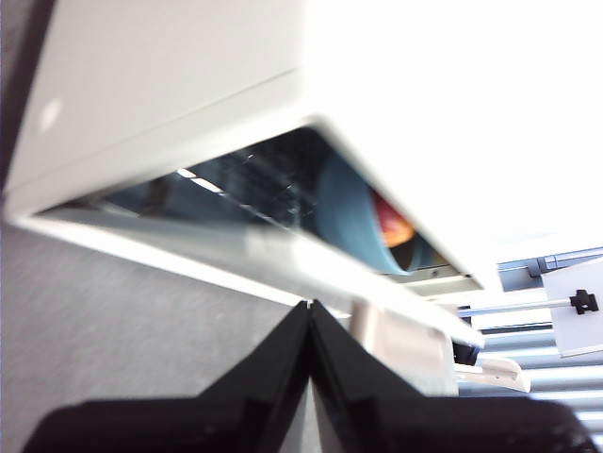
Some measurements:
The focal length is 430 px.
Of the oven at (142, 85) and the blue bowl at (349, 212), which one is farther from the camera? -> blue bowl
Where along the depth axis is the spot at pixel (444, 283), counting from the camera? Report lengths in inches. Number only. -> 14.3
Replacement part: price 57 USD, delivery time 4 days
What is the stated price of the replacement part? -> 57 USD
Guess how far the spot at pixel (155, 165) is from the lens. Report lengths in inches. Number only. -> 6.3
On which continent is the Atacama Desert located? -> The Atacama Desert is located in South America.
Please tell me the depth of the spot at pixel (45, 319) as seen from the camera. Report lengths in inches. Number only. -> 9.5
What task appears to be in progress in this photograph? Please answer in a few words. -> Robot manipulating a white box-like unit
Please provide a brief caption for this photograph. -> Blue dish inside a white box-like unit
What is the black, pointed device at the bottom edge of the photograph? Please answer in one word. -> Gripper
